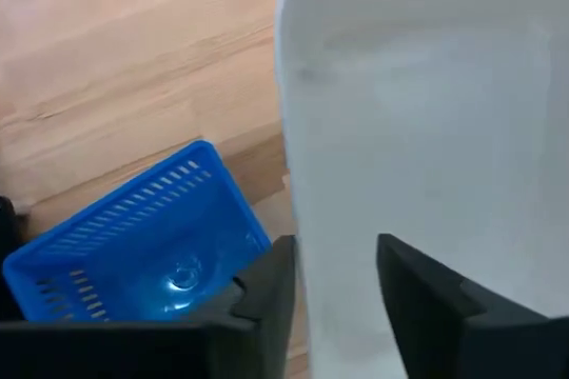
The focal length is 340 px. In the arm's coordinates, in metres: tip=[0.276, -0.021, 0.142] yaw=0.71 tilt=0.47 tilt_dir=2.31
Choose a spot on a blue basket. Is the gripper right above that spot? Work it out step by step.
Blue basket: pixel (137, 253)
Going straight down, the gripper lands at: (327, 241)
Error right in the picture ≈ -0.152 m
Error up in the picture ≈ -0.012 m
Picture right, in the arm's axes = (cos(yaw), sin(yaw)) = (cos(0.71), sin(0.71)) = (0.758, 0.652)
Picture up, in the arm's axes = (-sin(yaw), cos(yaw)) = (-0.652, 0.758)
Move = error right × picture right + error up × picture up = -0.152 × (0.758, 0.652) + (-0.012) × (-0.652, 0.758) = (-0.107, -0.108) m
New position = tip + move = (0.276, -0.021) + (-0.107, -0.108) = (0.169, -0.129) m
Distance to move = √((-0.107)² + (-0.108)²) = 0.152 m
Lined up (within 0.02 m)? 0.152 ≥ 0.02, so no
